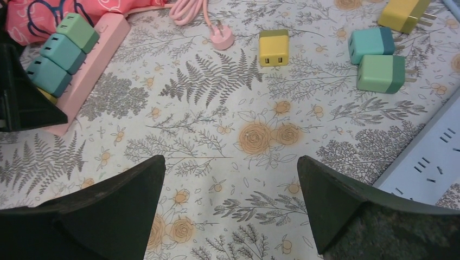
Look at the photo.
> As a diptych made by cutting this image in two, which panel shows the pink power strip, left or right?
Left
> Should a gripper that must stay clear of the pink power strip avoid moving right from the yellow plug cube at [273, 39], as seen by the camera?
No
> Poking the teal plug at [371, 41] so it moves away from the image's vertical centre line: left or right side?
Left
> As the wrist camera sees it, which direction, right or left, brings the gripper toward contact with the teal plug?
Right
